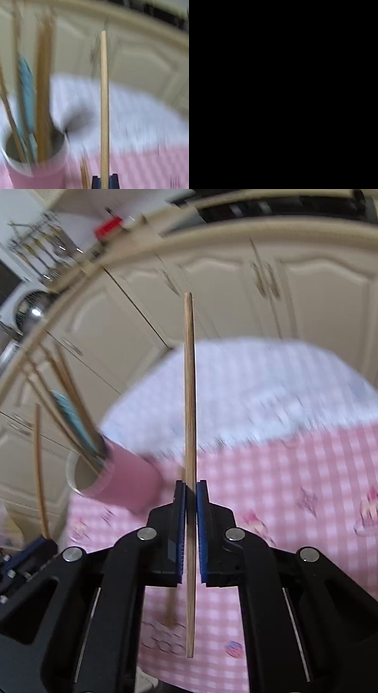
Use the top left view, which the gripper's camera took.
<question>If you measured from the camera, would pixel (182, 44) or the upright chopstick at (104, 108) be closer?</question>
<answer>the upright chopstick at (104, 108)</answer>
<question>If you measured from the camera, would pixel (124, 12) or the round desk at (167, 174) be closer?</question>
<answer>the round desk at (167, 174)</answer>
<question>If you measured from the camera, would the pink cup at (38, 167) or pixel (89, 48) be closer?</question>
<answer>the pink cup at (38, 167)</answer>
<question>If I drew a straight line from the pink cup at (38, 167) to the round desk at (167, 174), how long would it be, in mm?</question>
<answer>253 mm</answer>
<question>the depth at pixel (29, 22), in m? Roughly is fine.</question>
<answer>0.92 m</answer>
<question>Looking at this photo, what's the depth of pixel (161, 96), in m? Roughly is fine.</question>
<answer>0.89 m</answer>
